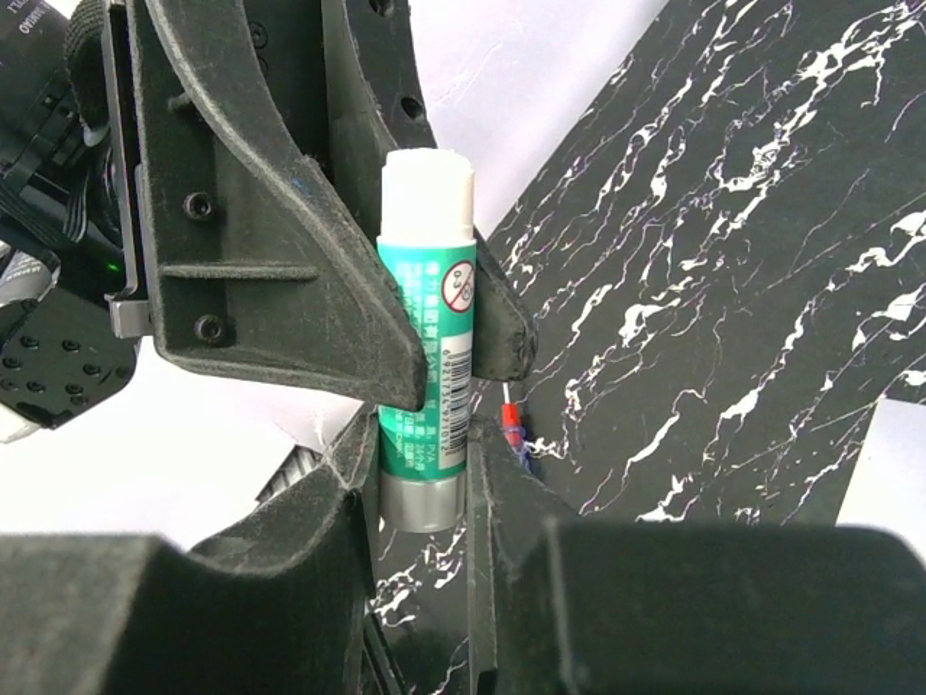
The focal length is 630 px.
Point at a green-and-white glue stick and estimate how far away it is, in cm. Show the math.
Pixel: (427, 245)
Endpoints: (426, 149), (426, 532)
Apparent size = 532 − 149 = 383 px
True size ≈ 7.5 cm
Distance from the camera = focal length × true size ÷ apparent size = 630 × 7.5 ÷ 383 = 12.3 cm
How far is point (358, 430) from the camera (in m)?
0.130
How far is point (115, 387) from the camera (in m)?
0.260
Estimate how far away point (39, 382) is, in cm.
25.2
